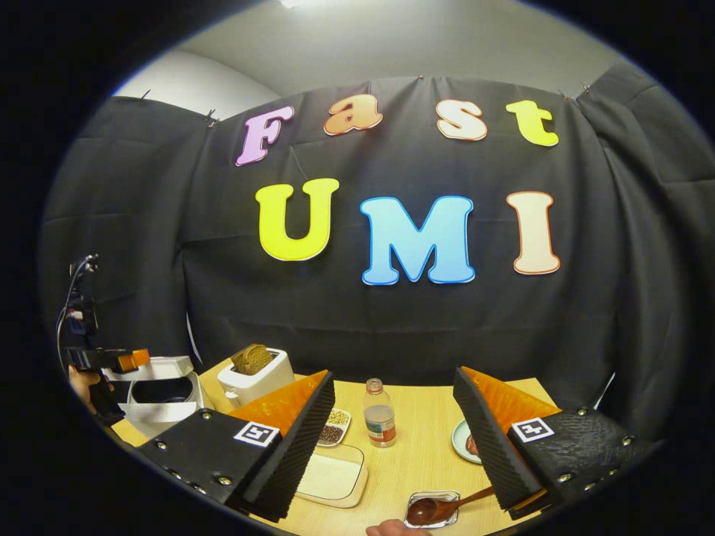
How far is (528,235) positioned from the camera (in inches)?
24.67

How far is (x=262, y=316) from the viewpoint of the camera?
2.885 ft

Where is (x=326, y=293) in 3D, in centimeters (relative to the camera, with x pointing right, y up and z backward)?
(-10.6, -9.8, -80.9)

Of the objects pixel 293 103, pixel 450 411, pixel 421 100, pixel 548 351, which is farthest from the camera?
pixel 293 103

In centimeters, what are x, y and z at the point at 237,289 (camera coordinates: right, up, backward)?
(-48.6, -9.2, -88.1)

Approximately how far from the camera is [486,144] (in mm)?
666

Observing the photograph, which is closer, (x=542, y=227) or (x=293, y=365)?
(x=542, y=227)

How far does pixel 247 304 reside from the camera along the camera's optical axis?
2.914 ft

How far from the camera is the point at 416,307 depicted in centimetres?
72.8

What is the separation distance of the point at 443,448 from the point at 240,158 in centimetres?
126.7

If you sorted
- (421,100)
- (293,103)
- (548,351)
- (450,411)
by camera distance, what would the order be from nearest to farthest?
(450,411) < (548,351) < (421,100) < (293,103)

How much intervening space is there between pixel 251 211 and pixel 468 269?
2.713 ft

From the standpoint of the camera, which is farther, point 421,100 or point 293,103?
point 293,103

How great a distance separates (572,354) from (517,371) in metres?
0.227

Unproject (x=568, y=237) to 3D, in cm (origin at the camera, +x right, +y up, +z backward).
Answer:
(71.2, 12.9, -57.8)

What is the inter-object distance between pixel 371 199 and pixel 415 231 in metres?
0.189

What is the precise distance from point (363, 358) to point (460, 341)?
0.338 m

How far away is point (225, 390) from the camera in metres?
0.469

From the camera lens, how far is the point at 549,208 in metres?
0.603

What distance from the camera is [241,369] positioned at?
509mm

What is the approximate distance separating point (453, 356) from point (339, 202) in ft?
2.303

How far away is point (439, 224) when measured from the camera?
0.708 m

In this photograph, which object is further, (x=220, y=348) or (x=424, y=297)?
(x=220, y=348)
